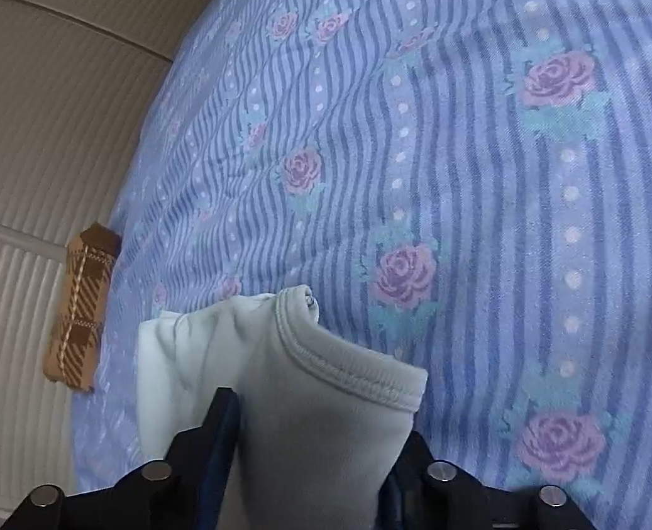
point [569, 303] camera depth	68mm
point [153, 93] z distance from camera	1307mm
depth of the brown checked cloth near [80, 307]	441mm
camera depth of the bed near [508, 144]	85mm
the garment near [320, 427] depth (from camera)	83mm
